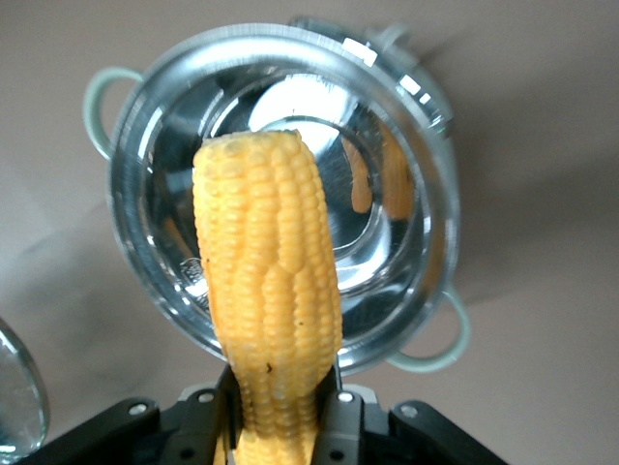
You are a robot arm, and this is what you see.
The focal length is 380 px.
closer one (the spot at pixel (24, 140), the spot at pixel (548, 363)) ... the spot at pixel (548, 363)
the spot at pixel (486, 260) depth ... 14in
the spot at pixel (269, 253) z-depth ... 5in
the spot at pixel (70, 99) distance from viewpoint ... 16in
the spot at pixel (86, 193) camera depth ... 18in
